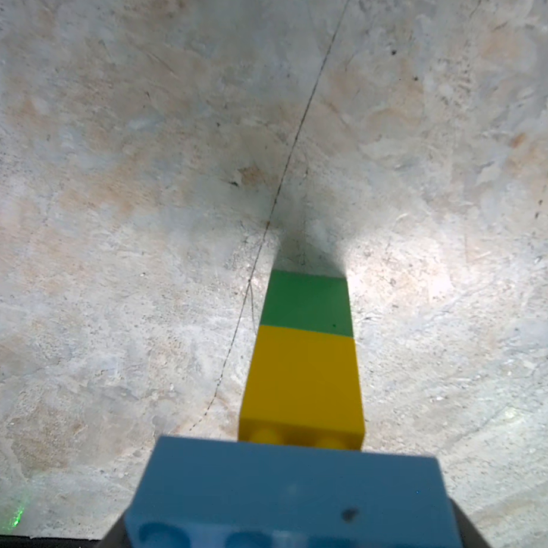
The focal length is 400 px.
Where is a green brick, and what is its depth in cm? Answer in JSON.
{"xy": [308, 300], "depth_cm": 14.4}
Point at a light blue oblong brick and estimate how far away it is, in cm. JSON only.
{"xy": [291, 498], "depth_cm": 7.7}
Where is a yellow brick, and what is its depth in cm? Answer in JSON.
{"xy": [300, 382], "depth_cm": 10.7}
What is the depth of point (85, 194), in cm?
15.5
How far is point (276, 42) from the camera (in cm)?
12.8
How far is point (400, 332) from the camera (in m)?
0.17
